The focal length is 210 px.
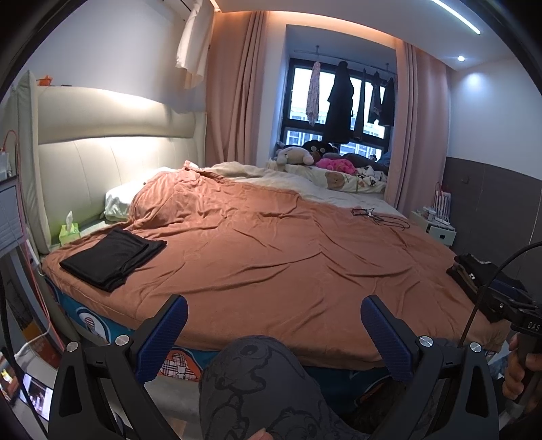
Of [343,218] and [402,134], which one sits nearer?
[343,218]

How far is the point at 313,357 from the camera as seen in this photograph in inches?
13.60

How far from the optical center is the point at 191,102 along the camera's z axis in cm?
153.5

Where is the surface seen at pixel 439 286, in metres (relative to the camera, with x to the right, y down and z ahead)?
(0.589, 0.186, 0.537)

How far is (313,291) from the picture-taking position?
50.8 cm

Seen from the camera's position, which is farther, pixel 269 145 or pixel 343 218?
pixel 269 145

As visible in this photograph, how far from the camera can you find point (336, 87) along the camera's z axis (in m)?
1.907

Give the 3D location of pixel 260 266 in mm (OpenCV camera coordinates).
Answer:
(-33, 95, 592)

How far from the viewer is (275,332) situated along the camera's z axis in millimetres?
366

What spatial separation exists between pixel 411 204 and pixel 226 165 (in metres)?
1.791

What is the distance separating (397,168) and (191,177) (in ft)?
5.846

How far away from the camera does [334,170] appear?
193.6 centimetres

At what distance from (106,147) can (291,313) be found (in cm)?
105.8

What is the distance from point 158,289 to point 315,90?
7.591 ft

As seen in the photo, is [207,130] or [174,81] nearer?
[174,81]

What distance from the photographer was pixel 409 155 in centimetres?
158.4

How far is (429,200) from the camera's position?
5.557 feet
